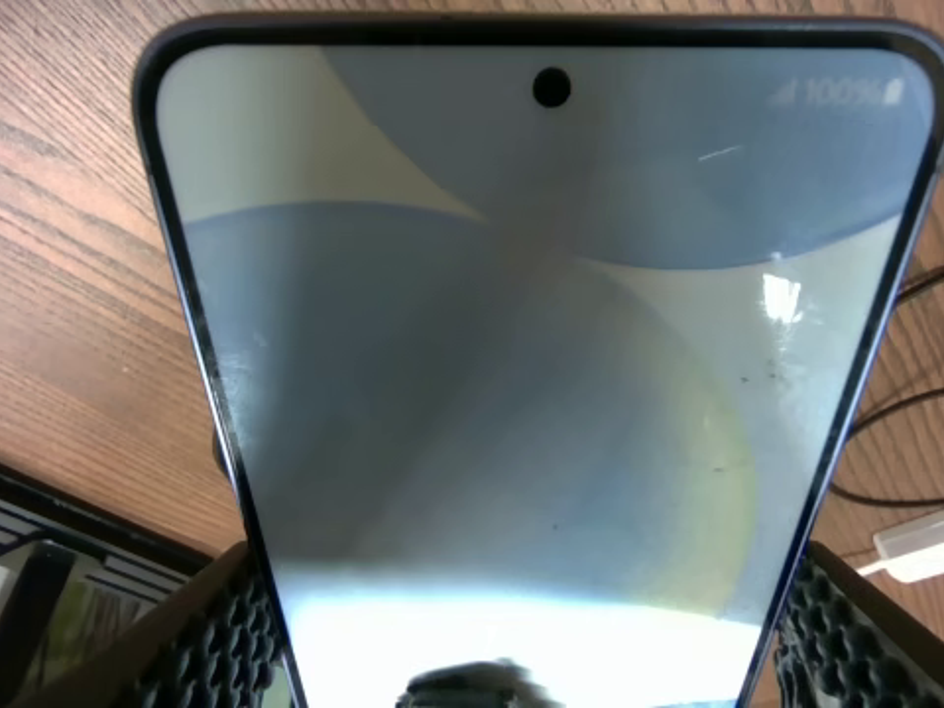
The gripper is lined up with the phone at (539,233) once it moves 0.4 centimetres to the right and 5.5 centimetres up.
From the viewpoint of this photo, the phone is 6.2 centimetres away.
